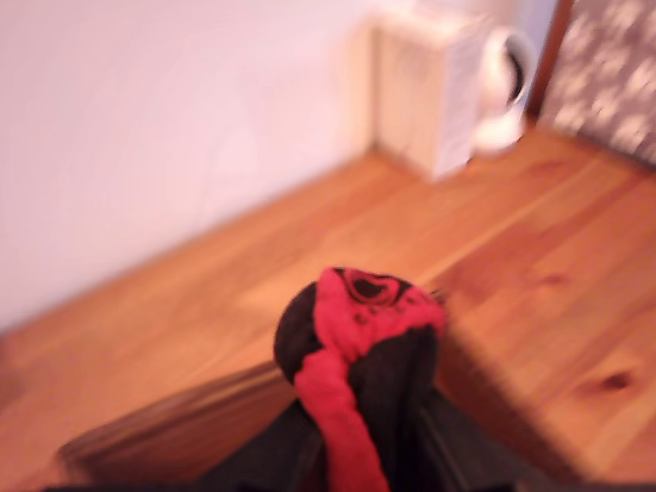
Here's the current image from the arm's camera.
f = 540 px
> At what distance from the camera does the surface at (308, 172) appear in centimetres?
60.1 centimetres
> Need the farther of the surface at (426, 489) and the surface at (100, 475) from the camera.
the surface at (100, 475)
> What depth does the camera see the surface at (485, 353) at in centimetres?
41.9 centimetres
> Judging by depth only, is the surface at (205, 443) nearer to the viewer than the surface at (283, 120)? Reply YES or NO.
YES
